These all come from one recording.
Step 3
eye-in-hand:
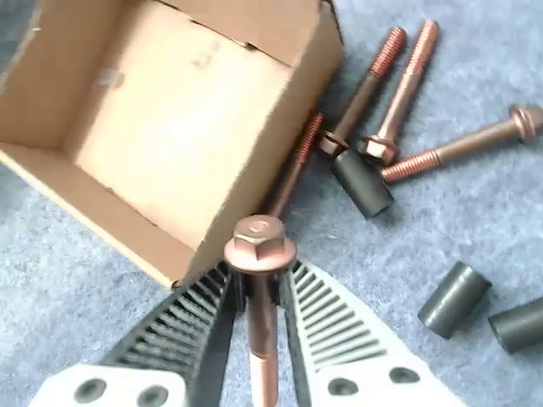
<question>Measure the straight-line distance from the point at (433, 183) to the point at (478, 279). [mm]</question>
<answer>51</answer>
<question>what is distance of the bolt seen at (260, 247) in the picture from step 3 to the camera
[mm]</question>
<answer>116</answer>
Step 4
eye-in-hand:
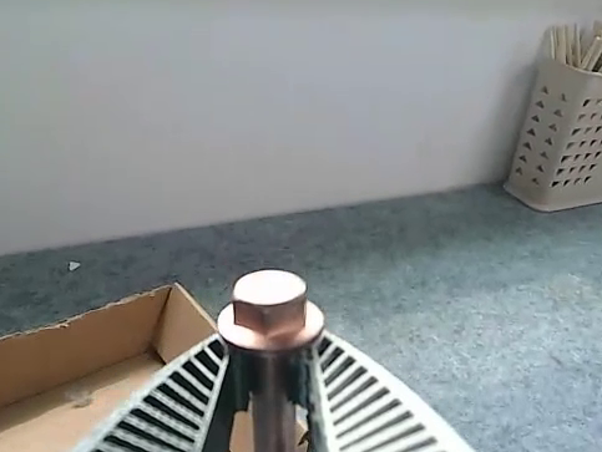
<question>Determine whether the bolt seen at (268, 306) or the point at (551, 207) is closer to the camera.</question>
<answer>bolt seen at (268, 306)</answer>
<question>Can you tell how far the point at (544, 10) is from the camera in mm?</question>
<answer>595</answer>
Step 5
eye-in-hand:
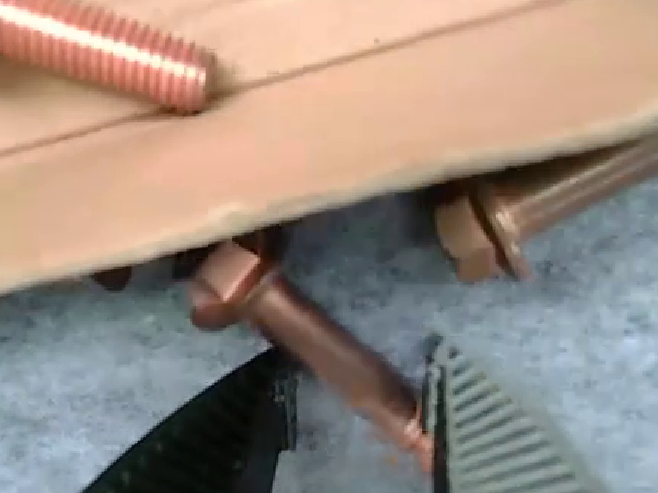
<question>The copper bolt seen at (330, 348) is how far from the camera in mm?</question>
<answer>113</answer>
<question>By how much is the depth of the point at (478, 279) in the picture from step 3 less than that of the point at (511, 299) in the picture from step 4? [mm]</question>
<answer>322</answer>
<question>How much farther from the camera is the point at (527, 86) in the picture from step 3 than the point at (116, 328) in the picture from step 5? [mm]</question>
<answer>68</answer>
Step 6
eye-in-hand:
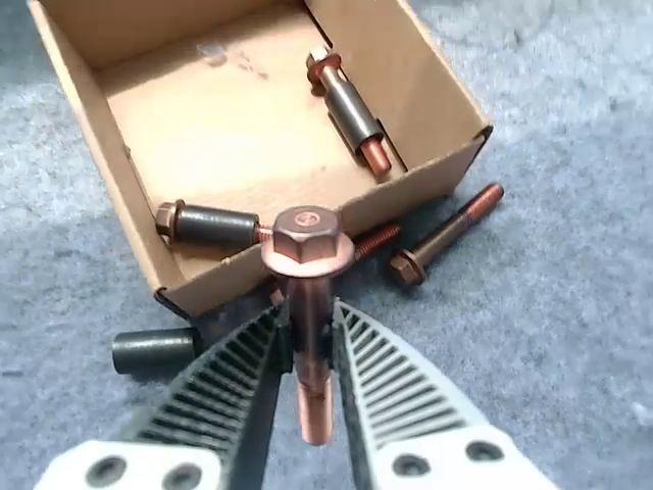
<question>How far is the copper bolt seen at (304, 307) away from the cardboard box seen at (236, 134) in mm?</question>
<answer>154</answer>
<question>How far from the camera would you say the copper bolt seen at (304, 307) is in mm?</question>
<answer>118</answer>
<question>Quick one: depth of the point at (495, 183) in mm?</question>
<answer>235</answer>
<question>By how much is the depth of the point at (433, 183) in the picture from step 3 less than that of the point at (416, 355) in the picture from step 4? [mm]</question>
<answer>226</answer>
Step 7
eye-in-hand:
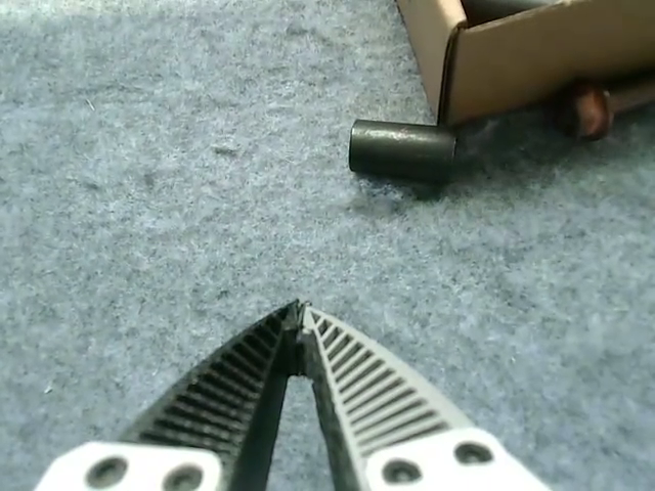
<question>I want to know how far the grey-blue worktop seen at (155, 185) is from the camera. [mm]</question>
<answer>180</answer>
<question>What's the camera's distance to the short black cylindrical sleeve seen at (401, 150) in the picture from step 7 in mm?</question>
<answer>149</answer>
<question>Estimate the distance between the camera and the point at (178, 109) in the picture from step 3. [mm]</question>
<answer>242</answer>
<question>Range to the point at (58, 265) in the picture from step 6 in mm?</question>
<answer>224</answer>
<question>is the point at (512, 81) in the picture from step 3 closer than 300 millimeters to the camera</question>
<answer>Yes</answer>
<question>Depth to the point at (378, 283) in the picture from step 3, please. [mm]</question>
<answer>203</answer>
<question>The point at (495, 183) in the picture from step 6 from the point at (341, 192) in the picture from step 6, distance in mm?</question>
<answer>79</answer>
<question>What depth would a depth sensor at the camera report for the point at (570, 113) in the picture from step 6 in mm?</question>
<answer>257</answer>
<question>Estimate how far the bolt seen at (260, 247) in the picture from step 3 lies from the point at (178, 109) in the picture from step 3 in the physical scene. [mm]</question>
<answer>155</answer>
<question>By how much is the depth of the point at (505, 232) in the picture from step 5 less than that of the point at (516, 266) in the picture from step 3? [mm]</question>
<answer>83</answer>
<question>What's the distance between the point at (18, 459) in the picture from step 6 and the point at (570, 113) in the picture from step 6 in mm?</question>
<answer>319</answer>
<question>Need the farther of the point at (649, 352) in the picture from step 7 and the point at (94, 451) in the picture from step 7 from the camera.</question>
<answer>point at (649, 352) in the picture from step 7</answer>
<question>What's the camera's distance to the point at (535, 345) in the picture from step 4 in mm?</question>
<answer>448</answer>
